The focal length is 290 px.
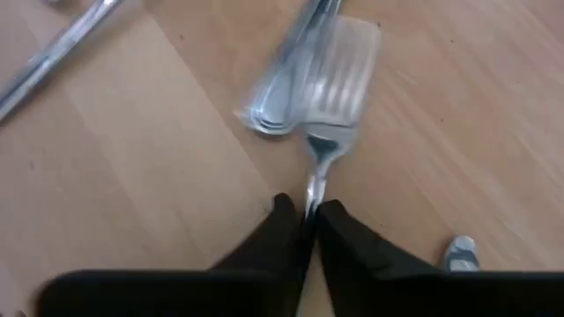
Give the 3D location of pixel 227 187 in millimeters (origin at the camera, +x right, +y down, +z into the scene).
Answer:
(-17, 8, 87)

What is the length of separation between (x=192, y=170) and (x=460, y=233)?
0.285ft

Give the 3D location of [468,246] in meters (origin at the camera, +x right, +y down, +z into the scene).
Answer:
(0.059, 0.027, 0.090)

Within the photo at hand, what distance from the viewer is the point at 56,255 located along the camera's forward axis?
0.278ft

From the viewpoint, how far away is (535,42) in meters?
0.10

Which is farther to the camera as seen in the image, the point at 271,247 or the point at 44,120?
the point at 44,120

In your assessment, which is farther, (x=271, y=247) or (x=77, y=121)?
(x=77, y=121)

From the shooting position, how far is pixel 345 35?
9.7 centimetres

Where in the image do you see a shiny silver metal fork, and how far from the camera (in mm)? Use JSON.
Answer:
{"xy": [330, 92], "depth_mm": 94}

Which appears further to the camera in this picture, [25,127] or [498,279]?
[25,127]

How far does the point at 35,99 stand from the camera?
0.09 m

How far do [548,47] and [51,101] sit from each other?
170mm

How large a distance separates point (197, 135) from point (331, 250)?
54 millimetres

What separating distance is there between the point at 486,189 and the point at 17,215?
0.15 meters

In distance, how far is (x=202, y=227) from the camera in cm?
8.4

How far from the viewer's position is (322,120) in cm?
9.3

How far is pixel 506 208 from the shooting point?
90mm

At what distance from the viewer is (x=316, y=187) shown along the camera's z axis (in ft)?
0.29
